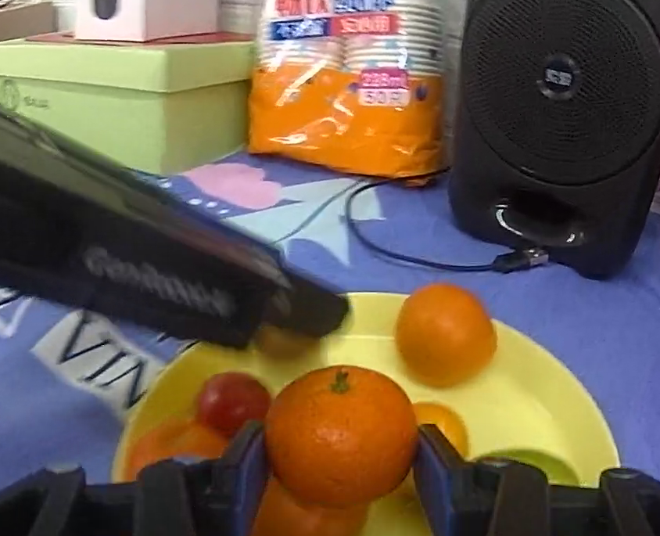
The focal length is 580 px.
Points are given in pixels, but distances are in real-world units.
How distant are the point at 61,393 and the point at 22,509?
17.2 cm

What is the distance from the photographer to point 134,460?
0.18 meters

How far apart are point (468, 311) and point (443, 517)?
0.460 feet

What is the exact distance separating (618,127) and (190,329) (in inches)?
9.86

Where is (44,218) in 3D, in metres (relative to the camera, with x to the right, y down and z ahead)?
(-0.047, -0.009, 0.088)

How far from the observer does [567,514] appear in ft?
0.28

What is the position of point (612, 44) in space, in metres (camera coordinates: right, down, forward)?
(0.142, -0.115, 0.254)

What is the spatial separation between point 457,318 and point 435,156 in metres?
0.20

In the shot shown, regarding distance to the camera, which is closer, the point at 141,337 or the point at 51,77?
the point at 141,337

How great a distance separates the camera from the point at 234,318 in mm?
119

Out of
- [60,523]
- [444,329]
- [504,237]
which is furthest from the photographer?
[504,237]

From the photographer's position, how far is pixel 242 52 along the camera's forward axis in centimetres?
42.0

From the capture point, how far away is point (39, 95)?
449 millimetres

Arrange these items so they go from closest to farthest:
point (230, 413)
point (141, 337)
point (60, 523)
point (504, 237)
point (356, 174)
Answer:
point (60, 523) < point (230, 413) < point (141, 337) < point (504, 237) < point (356, 174)

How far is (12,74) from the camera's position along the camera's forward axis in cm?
46.0

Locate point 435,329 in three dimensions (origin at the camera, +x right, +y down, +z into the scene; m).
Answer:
(0.042, 0.024, 0.230)

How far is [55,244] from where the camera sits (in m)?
0.09

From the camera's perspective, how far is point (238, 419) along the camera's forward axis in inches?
7.84

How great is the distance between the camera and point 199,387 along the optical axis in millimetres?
230

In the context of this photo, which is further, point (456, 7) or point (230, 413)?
point (456, 7)

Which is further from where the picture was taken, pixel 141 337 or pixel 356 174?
pixel 356 174

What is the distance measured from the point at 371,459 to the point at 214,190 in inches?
11.92

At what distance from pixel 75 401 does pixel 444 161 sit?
29.4cm
